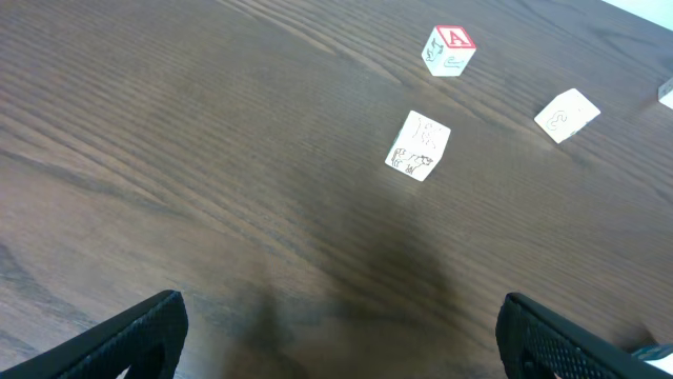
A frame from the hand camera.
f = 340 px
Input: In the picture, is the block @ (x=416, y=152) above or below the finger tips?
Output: above
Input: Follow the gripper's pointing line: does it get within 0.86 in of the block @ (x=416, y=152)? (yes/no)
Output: no
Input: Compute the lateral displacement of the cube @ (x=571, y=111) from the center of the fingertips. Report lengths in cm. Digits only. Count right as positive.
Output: +19.2
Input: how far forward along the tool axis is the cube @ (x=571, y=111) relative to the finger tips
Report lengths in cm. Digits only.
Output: 20.9
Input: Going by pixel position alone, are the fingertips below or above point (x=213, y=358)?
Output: above
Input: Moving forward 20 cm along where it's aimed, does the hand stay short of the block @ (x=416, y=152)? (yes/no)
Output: no
